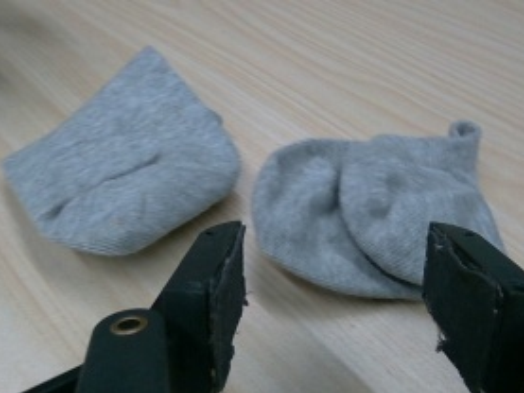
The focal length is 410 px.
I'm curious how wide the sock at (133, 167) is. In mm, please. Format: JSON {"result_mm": 84}
